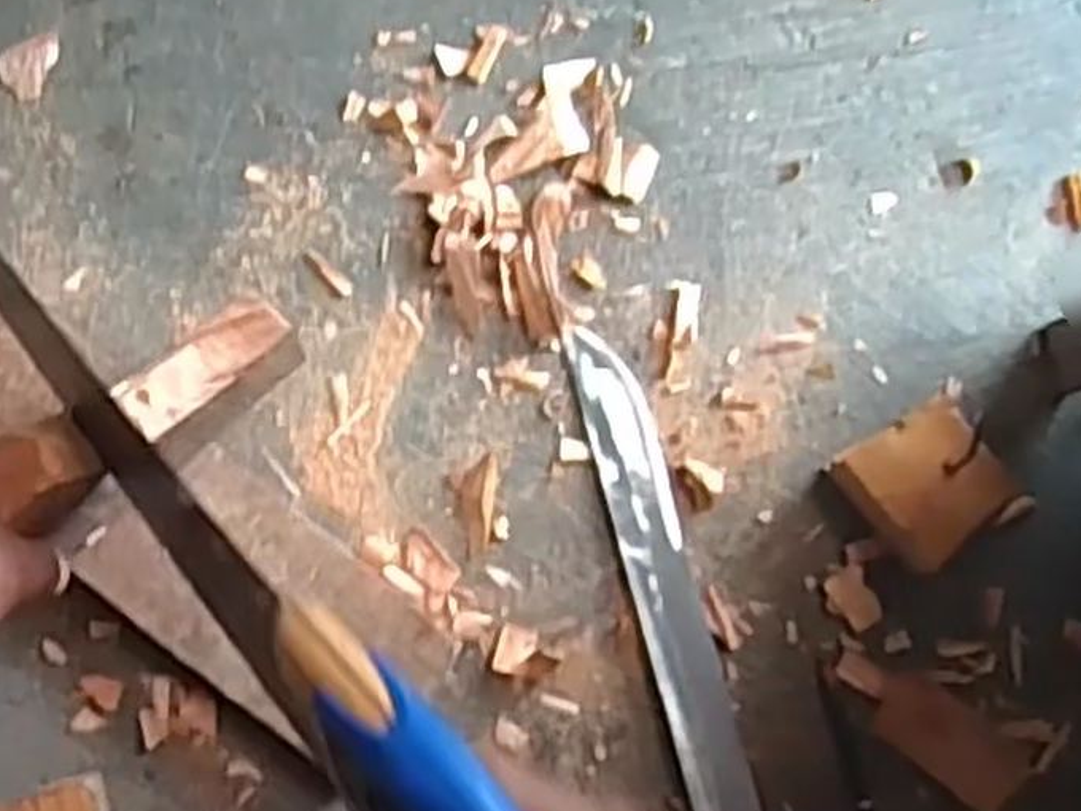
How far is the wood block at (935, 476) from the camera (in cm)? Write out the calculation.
Edge pixels: (852, 445), (947, 563)
True span ≈ 7.3 cm
Span in the image = √((947 − 852)² + (563 − 445)²) = 151 px
Focal length ≈ 1260 px
Depth = focal length × true span ÷ span in the image = 1260 × 7.3 ÷ 151 = 60.9 cm
